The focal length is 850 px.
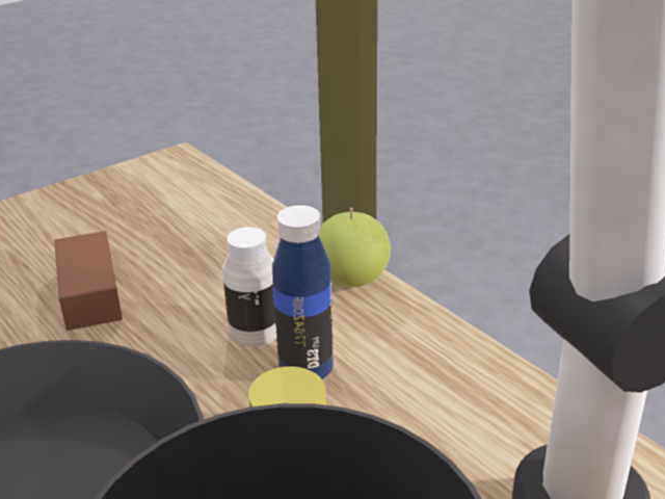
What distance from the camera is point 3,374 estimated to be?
0.63 m

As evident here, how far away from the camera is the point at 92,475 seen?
580 millimetres

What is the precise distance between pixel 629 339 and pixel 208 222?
0.54m

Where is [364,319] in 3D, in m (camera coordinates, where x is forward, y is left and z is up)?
(0.730, -0.027, -0.060)

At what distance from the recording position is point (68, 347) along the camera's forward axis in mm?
639

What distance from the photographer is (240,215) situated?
88.7cm

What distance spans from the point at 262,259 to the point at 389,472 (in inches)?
9.64

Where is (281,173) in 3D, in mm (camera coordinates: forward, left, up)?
(2896, 175, 259)

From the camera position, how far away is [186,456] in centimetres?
46.5

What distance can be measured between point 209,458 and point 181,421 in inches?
4.63

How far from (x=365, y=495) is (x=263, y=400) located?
0.379ft

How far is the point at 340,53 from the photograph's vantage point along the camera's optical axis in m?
2.03

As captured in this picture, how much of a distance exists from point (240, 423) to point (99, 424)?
0.19 meters

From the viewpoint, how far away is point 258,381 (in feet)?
1.96

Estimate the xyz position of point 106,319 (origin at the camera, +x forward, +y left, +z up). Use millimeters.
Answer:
(730, 193, -60)

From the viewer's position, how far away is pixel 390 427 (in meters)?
0.46

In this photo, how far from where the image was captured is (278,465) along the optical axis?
493mm

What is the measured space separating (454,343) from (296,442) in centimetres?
24.8
